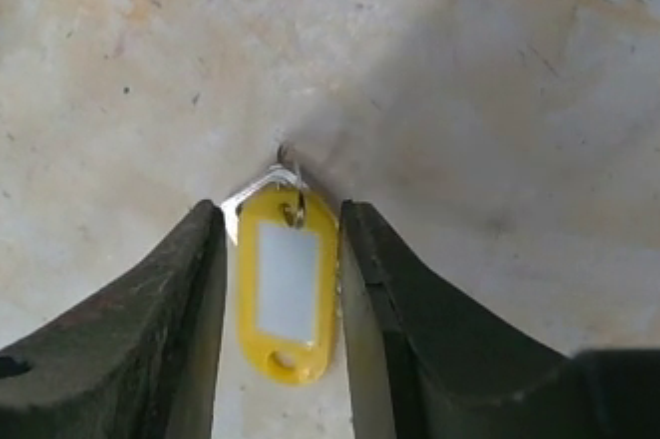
Straight-line range from the fingertips to the yellow tag seen at <288, 254>: 1.9 cm.
